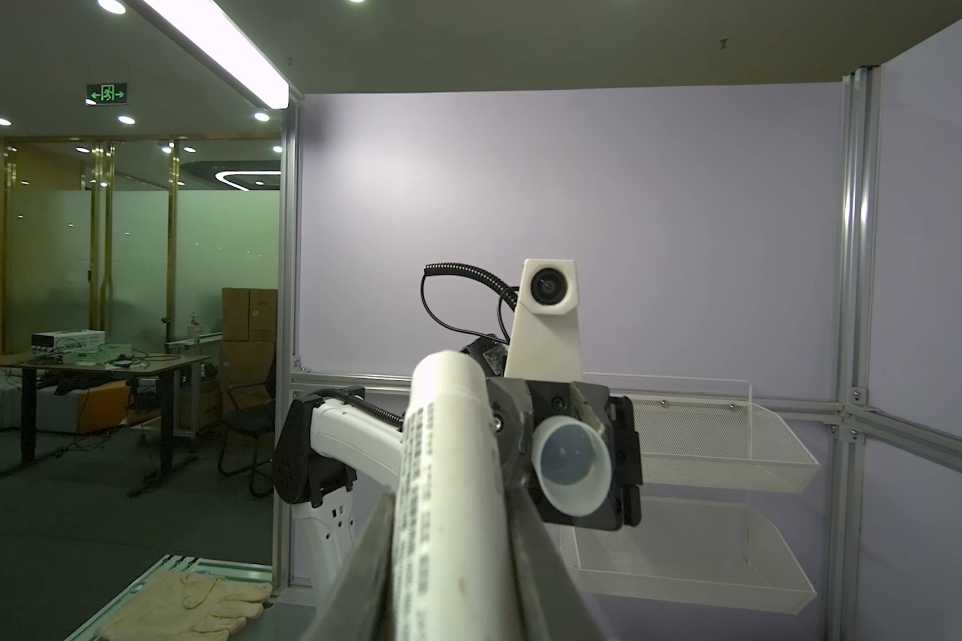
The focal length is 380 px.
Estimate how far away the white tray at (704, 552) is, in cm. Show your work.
Real size ~ 17.1 cm
Edge pixels: (684, 602), (694, 500)
Apparent size = sqrt((694 - 684)**2 + (602 - 500)**2) = 102 px
Distance from the camera = focal length * real size / apparent size = 380 * 17.1 / 102 = 63.7 cm
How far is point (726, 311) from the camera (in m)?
0.698
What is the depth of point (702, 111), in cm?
70.0
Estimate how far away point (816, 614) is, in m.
0.685
